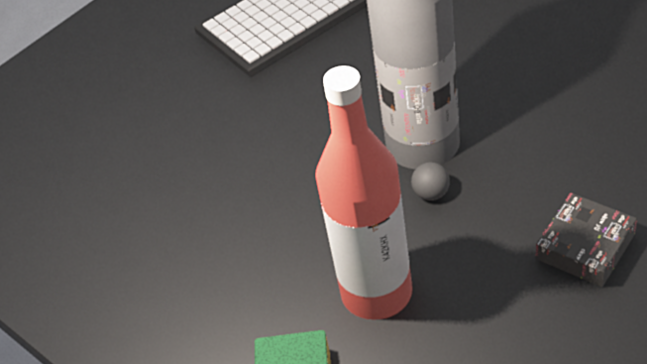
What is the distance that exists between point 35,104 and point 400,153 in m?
0.507

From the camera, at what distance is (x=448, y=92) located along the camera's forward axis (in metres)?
1.123

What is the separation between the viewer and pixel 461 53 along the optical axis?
4.327ft

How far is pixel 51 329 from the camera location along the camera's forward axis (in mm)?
1109

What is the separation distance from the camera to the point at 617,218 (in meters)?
1.070

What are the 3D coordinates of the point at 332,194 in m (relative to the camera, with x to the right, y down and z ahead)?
(0.008, 0.012, 0.929)

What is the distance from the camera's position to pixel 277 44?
4.442 feet

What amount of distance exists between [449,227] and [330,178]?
24.9 cm

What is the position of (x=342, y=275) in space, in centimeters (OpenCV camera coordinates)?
(1.9, 9.3, 102.5)

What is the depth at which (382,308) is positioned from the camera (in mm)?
1046

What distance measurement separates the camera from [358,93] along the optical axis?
0.867m

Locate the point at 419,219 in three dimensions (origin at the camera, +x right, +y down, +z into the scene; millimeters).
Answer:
(107, 42, 1141)

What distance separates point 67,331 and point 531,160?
1.811 feet

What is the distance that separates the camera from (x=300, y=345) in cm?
100.9

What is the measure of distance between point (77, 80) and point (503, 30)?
57.0 cm

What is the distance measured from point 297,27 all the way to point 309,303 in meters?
0.441

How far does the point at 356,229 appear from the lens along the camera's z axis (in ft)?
3.124
